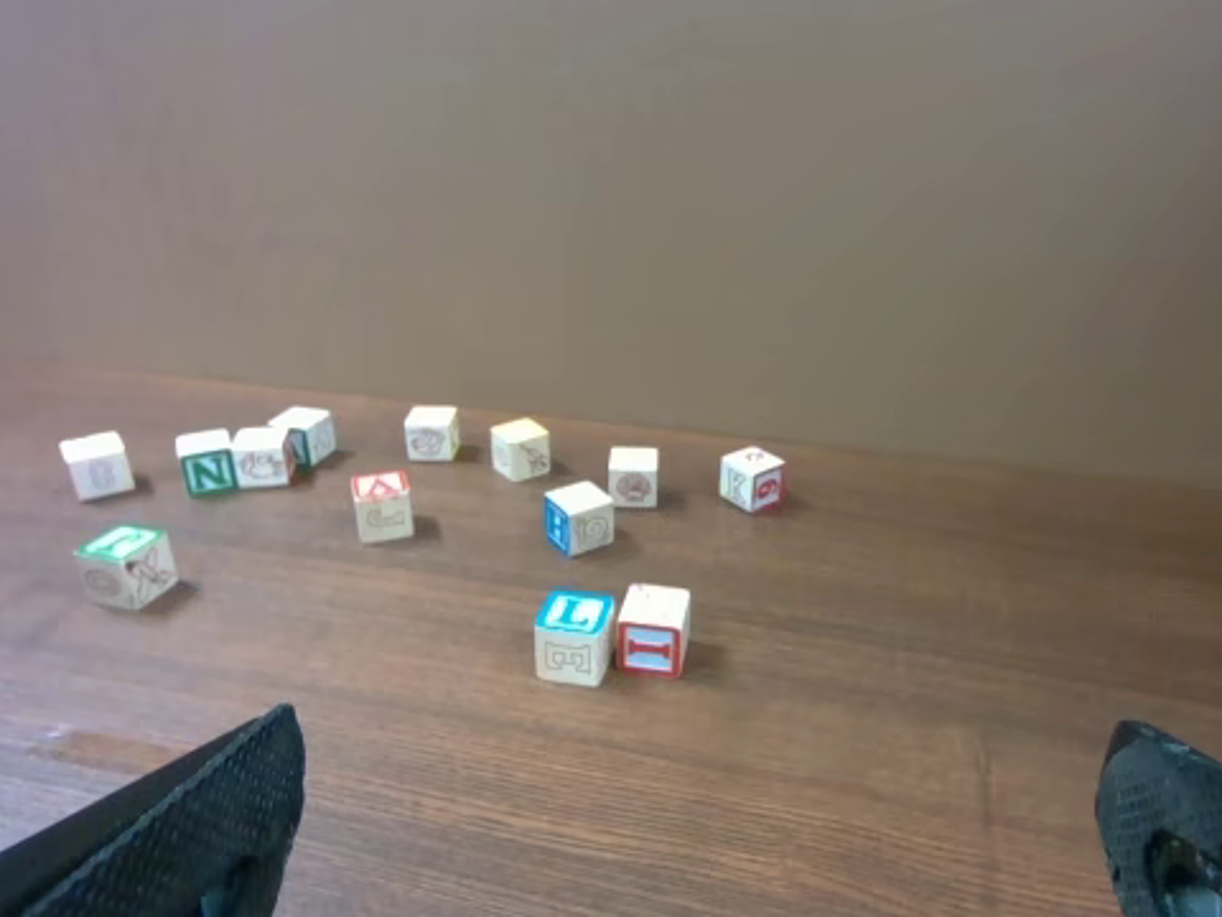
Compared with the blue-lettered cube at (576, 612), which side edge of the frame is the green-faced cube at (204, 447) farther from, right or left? Right.
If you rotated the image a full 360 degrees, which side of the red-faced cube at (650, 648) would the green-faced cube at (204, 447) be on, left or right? Left.
